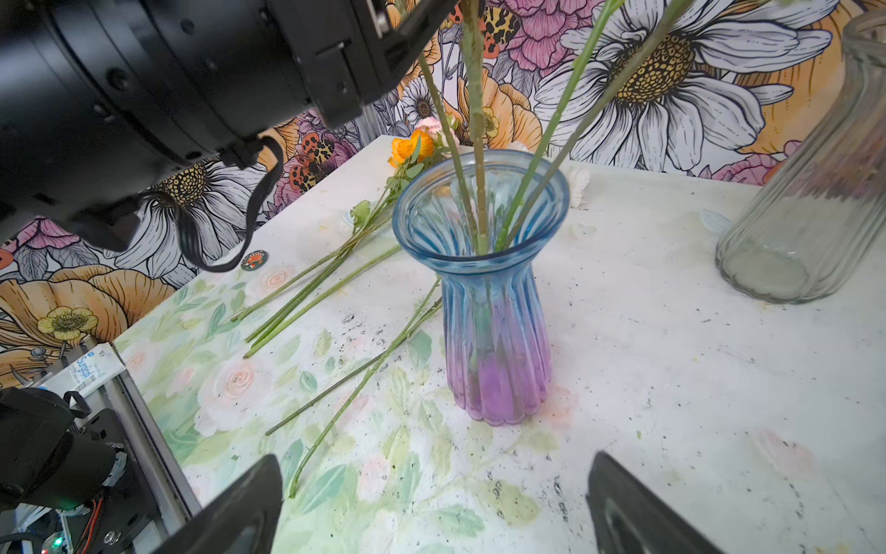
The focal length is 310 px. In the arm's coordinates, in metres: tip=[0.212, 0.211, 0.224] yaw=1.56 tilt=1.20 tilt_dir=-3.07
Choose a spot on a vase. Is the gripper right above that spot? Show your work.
Vase: pixel (494, 336)
Going straight down, the gripper lands at: (488, 543)
Offset right in the image: about 0.027 m
Offset up in the image: about 0.098 m
Image right, in the arm's axes = (cos(yaw), sin(yaw)) = (cos(1.56), sin(1.56)) = (0.011, 1.000)
Image up, in the arm's axes = (-sin(yaw), cos(yaw)) = (-1.000, 0.011)
Move = offset right * image right + offset up * image up = 0.027 * (0.011, 1.000) + 0.098 * (-1.000, 0.011) = (-0.098, 0.028) m
New position = tip + move = (0.212, 0.211) + (-0.098, 0.028) = (0.114, 0.239) m
Length of the move = sqrt((-0.098)^2 + 0.028^2) = 0.102 m
Lined up (within 0.02 m)? 0.102 >= 0.02, so no
